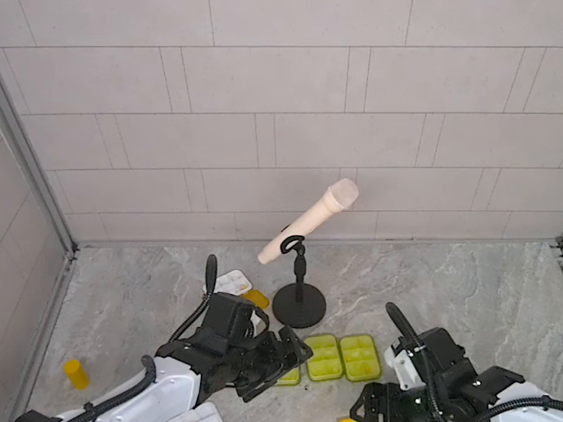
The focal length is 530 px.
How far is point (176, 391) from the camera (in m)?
0.59
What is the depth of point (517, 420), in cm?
57.9
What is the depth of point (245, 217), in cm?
121.3
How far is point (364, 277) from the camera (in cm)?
117.2
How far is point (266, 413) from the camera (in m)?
0.96
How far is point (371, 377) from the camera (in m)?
0.99
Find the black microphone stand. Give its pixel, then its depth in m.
(301, 304), 1.102 m
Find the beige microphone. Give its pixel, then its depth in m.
(305, 222), 0.919 m
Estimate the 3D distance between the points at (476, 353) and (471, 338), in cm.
3.9
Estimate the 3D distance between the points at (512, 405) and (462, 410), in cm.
6.9
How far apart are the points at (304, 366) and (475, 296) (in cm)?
41.6
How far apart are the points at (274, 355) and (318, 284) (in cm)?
38.6
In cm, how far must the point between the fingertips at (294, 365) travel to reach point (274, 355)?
10.7
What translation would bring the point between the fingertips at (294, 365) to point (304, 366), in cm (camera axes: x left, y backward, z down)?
-1.8, -12.1, 2.0
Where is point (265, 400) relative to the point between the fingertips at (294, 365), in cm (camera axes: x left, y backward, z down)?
5.3, -8.3, 7.7
